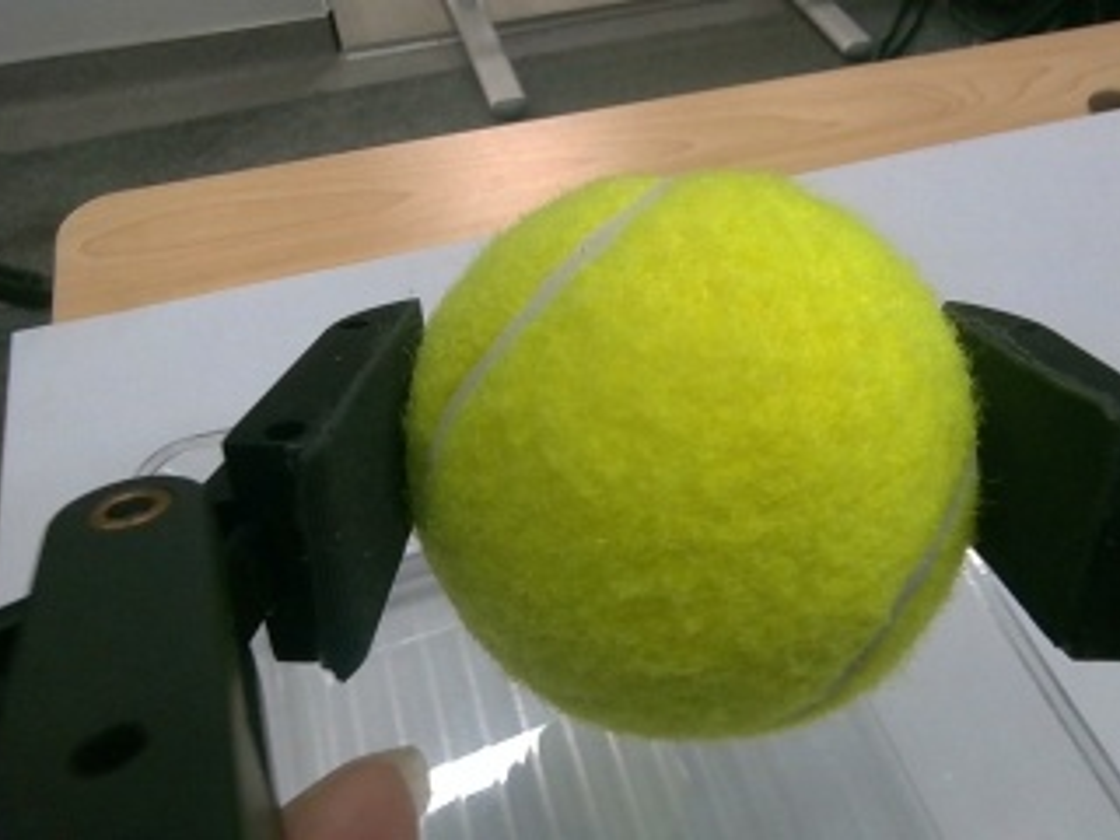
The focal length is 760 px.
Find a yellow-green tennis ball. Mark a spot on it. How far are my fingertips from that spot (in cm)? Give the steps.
Where the fingertips would meet: pixel (663, 387), depth: about 10.8 cm
Yellow-green tennis ball: pixel (694, 411), depth: about 7.6 cm
Forward = object depth - fingertip depth = 7.6 - 10.8 = -3.2 cm
Right of the fingertips: about 0.2 cm
Down from the fingertips: about 0.4 cm
Distance = sqrt(forward^2 + right^2 + down^2) = sqrt((-3.2)^2 + 0.2^2 + 0.4^2) = 3.2 cm
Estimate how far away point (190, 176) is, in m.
1.33
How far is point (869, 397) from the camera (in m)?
0.08
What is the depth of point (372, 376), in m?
0.09
